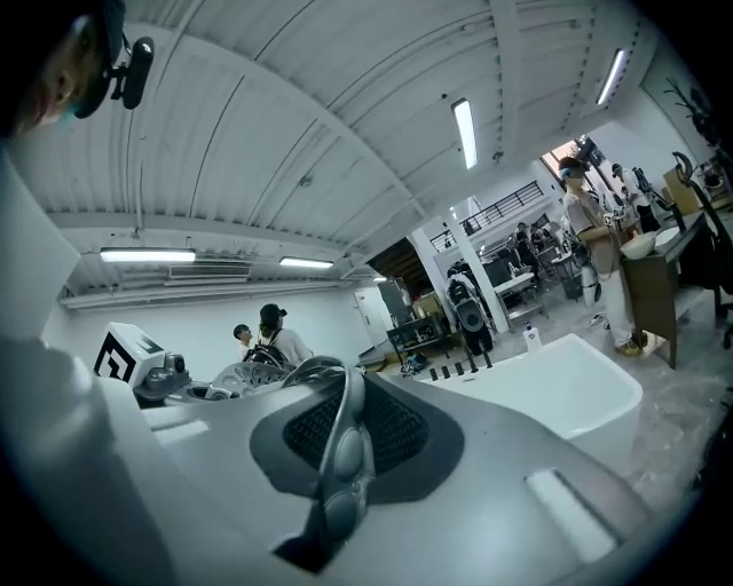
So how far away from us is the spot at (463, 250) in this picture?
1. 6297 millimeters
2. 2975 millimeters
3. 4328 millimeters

2. 2975 millimeters

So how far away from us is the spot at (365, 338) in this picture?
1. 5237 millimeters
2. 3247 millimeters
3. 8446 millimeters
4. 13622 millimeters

1. 5237 millimeters

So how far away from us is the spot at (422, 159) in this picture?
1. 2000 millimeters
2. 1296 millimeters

1. 2000 millimeters

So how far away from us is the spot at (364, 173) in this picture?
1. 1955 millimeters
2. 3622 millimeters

1. 1955 millimeters

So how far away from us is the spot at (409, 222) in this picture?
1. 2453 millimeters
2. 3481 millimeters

2. 3481 millimeters

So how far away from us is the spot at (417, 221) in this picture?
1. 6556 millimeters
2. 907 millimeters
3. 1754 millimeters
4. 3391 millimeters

4. 3391 millimeters

